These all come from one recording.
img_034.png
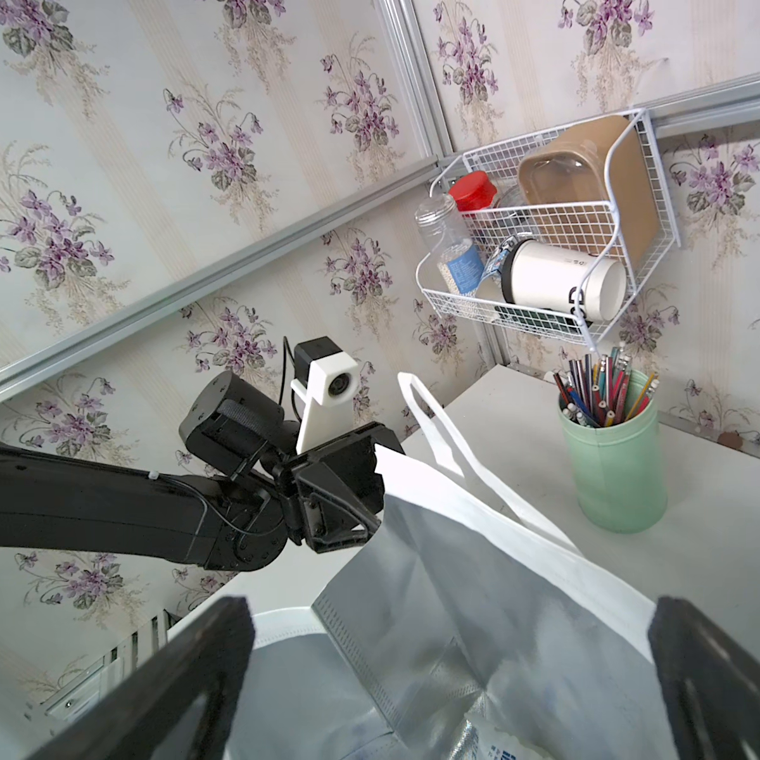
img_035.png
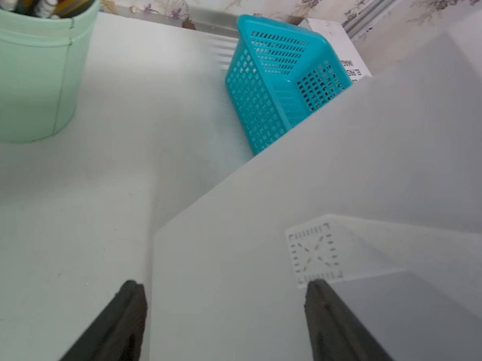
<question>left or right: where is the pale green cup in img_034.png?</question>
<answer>Right</answer>
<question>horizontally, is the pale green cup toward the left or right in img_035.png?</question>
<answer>Left</answer>
